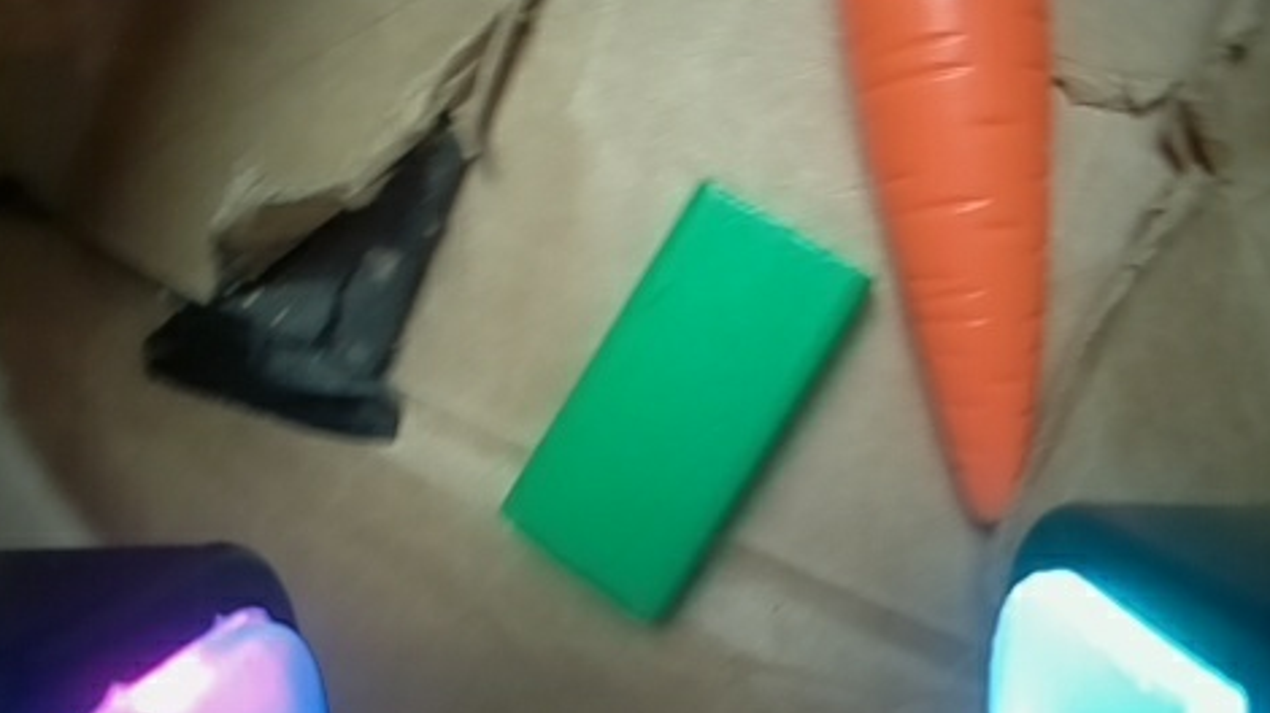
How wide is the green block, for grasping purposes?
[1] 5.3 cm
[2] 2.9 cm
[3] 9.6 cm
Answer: 2
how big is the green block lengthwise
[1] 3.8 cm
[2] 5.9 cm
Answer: 2
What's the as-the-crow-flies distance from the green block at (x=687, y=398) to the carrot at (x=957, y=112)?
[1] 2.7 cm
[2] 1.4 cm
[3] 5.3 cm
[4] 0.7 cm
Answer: 3
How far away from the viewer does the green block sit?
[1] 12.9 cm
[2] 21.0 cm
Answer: 1
